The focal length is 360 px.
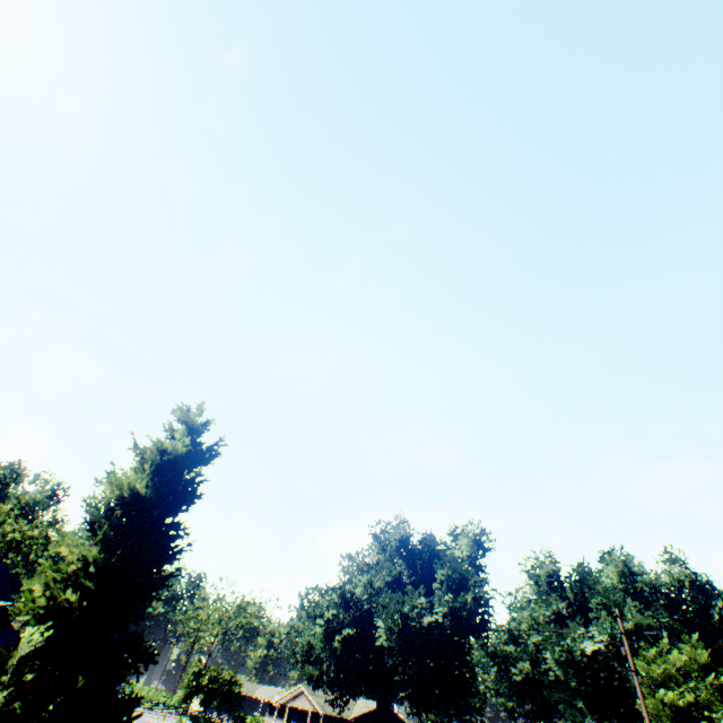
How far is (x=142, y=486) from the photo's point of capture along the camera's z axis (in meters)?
17.2

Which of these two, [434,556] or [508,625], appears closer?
[434,556]

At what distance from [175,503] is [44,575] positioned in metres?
5.12

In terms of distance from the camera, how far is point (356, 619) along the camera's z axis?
3584cm

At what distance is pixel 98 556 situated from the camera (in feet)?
47.4

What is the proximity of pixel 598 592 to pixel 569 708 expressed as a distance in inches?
557

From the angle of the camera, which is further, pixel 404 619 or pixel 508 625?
pixel 508 625

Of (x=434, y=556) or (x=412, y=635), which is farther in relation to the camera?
(x=434, y=556)

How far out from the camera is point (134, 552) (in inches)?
610

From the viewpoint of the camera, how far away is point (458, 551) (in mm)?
38000

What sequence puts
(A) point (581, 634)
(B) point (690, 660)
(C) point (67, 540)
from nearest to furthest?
(C) point (67, 540) < (B) point (690, 660) < (A) point (581, 634)

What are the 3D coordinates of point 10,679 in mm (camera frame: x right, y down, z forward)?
(-11621, 10536, 11977)

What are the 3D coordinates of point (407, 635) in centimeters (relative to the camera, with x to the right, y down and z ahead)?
(400, 2393, 3158)

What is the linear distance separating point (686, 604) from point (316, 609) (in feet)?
198

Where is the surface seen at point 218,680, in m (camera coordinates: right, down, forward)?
(-21.82, 48.72, 55.19)

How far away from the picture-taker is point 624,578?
45.4m

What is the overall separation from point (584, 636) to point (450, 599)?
24.7 meters

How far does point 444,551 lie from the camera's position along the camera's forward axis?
4141 centimetres

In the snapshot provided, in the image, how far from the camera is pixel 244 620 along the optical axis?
2891 inches

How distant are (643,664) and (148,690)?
89.9m

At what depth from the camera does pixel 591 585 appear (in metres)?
46.5

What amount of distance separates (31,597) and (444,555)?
37.7m

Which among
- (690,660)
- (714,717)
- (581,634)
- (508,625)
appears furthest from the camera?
(508,625)
